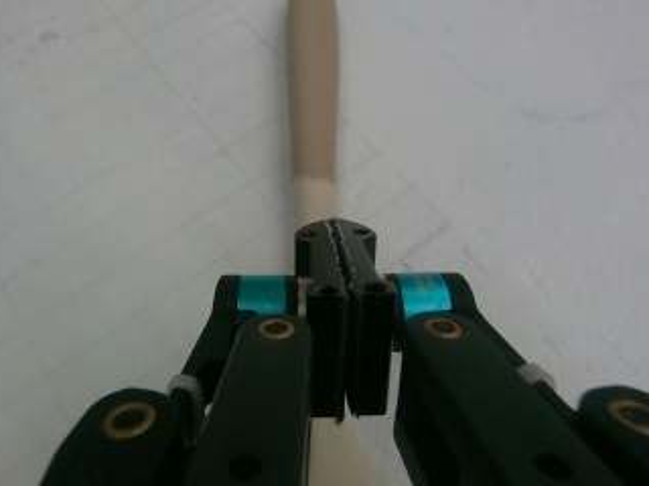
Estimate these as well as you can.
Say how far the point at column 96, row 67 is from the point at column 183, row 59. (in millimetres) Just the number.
39
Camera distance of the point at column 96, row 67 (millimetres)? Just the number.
187
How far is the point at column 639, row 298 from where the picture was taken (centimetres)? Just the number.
15.5
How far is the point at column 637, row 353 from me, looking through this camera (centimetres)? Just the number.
14.8
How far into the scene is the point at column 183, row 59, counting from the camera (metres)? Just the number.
0.191
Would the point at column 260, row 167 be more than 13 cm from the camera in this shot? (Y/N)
Y.
